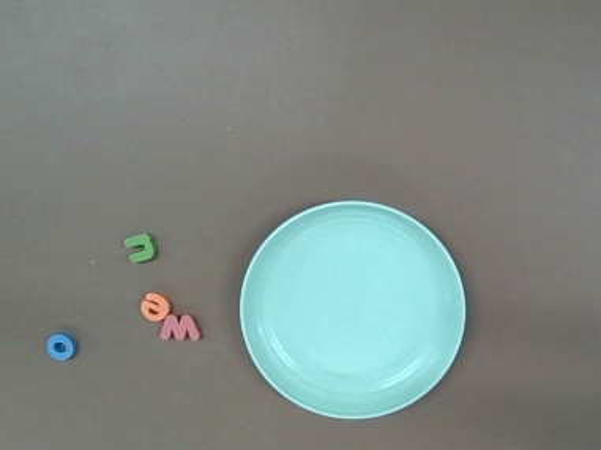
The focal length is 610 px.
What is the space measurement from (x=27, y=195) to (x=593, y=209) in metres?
0.51

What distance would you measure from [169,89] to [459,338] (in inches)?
13.14

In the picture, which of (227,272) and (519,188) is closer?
(519,188)

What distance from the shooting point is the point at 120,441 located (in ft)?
1.98

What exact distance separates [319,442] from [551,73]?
15.74 inches

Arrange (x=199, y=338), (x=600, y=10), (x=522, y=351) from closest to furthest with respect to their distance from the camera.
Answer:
(x=600, y=10)
(x=522, y=351)
(x=199, y=338)

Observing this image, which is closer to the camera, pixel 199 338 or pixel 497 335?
pixel 497 335

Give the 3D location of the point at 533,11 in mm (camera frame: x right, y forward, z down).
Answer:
(197, 510, -180)

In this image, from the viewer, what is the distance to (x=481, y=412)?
554 millimetres

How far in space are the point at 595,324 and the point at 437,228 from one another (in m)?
0.17

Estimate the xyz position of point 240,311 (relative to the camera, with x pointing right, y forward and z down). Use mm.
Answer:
(-51, 543, 77)

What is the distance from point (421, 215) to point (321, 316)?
0.426ft

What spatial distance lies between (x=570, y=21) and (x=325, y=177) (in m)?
0.25

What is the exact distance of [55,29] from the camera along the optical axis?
56.4cm

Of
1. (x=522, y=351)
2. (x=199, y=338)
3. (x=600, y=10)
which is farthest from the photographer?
(x=199, y=338)

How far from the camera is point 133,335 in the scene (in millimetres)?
589

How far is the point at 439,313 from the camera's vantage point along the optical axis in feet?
1.76

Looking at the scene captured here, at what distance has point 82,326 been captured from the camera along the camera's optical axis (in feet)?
1.95

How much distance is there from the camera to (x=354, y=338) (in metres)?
0.56

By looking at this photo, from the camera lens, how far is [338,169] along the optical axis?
54.6 centimetres

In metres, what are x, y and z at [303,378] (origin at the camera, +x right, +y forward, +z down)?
(0.003, 0.564, 0.143)

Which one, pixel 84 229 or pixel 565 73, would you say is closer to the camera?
pixel 565 73

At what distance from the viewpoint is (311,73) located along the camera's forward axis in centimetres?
54.0
